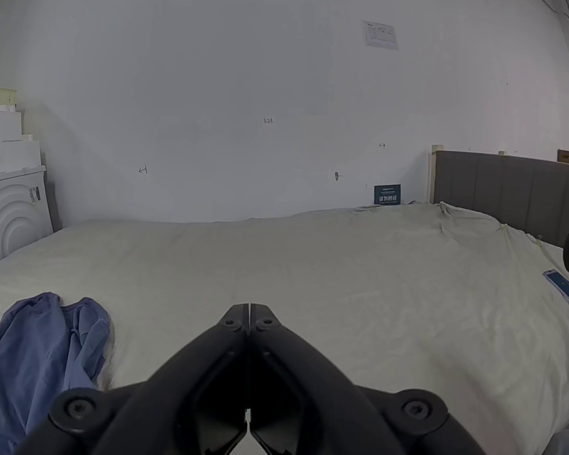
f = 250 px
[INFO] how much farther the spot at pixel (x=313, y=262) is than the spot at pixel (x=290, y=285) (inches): 4
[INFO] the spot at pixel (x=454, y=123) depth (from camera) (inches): 49
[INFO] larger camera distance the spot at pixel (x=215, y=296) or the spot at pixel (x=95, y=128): spot at pixel (x=95, y=128)
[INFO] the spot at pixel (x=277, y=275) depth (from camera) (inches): 25
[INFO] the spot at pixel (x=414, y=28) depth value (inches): 40
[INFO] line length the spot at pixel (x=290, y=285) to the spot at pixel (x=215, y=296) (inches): 7
